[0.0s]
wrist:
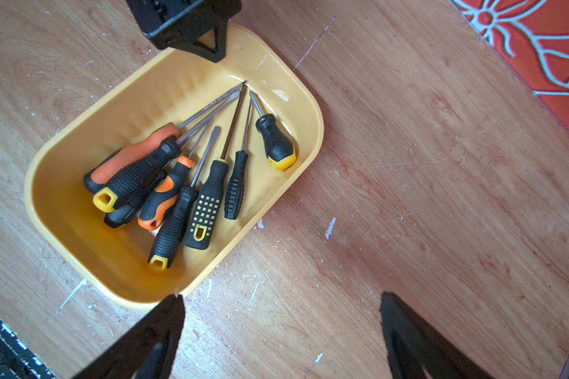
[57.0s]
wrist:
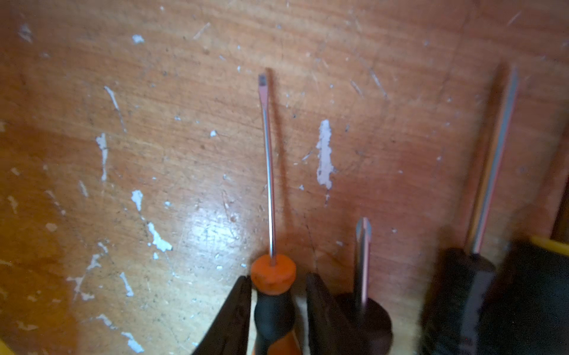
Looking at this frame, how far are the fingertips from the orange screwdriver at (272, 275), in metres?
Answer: about 0.016 metres
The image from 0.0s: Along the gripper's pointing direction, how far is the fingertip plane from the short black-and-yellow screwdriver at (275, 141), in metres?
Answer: about 0.187 metres
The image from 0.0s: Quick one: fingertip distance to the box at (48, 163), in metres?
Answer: about 0.231 metres
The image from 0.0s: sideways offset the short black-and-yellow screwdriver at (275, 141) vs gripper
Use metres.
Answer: 0.009 metres to the left
